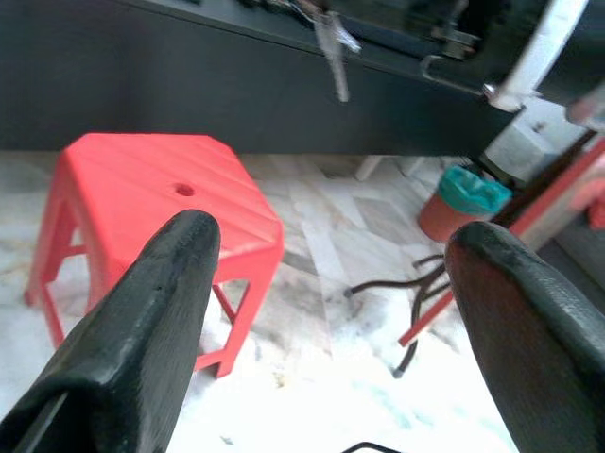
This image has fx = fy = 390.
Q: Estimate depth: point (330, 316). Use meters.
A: The camera is 1.102 m from point (330, 316).
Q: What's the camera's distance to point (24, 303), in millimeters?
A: Depth: 775 mm.
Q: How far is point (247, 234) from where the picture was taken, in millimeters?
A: It's 556 mm away.
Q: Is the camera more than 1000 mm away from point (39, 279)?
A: nope
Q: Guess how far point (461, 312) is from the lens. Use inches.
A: Estimated at 3.7 in.
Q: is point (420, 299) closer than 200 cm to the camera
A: yep
